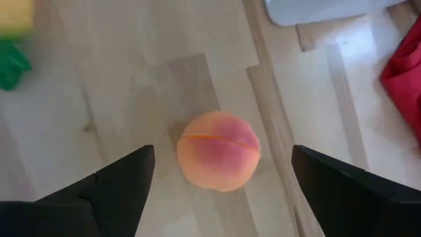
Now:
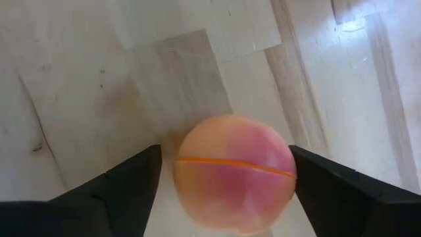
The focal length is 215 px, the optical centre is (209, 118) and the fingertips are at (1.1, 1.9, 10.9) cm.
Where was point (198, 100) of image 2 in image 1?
[196, 101]
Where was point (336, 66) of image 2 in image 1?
[302, 82]
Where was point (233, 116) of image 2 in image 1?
[220, 112]
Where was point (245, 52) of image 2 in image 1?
[232, 69]
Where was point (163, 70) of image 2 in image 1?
[173, 80]
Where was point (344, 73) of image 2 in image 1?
[308, 87]
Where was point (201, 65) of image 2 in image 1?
[200, 77]
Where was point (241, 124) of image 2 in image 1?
[224, 116]
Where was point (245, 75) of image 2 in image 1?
[231, 85]
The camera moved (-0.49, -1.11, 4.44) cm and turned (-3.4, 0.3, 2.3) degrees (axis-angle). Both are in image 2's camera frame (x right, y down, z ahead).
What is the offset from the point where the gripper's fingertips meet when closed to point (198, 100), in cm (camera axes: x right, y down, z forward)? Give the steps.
In image 1: (196, 101)
Lens distortion: small
Corrected for the turn = (196, 101) rotated by (3.4, -0.3, -2.3) degrees = (194, 89)
Parallax in y = 89 − 100 = -11 px
Pixels from centre = 89 − 118 = -29 px
Depth = (focal length × move down − pixels from centre × move ahead) ÷ parallax = (215 × (-1.11) − (-29) × 4.44) ÷ (-11) = (-238.65 − (-128.76)) ÷ (-11) = -109.89 ÷ (-11) = 10.0 cm
Right of the camera = (x − centre x) × depth ÷ focal length = (198 − 209) × 10.0 ÷ 215 = -0.5 cm
Down from the camera = (y − centre y) × depth ÷ focal length = (100 − 118) × 10.0 ÷ 215 = -0.8 cm
Offset = (right, down, depth) − fingertips = (-0.5, -0.8, 10.0) − (1.1, 1.9, 10.9) = (-1.6, -2.7, -0.9) cm
If I closed now, would that point be between the fingertips? no
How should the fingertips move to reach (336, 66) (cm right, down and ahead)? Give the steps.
In image 1: (302, 82)
Lens distortion: small
Corrected for the turn = (302, 82) rotated by (3.4, -0.3, -2.3) degrees = (300, 65)
Parallax in x = 300 − 336 = -36 px
Pixels from centre = 300 − 209 = 91 px
Depth = (focal length × move right − pixels from centre × move ahead) ÷ parallax = (215 × (-0.49) − 91 × 4.44) ÷ (-36) = (-105.35 − 404.04) ÷ (-36) = -509.39 ÷ (-36) = 14.1 cm
Right of the camera = (x − centre x) × depth ÷ focal length = (336 − 209) × 14.1 ÷ 215 = 8.3 cm
Down from the camera = (y − centre y) × depth ÷ focal length = (66 − 118) × 14.1 ÷ 215 = -3.4 cm
Offset = (right, down, depth) − fingertips = (8.3, -3.4, 14.1) − (1.1, 1.9, 10.9) = (7.2, -5.3, 3.2) cm
If I closed now, would that point be between the fingertips? no
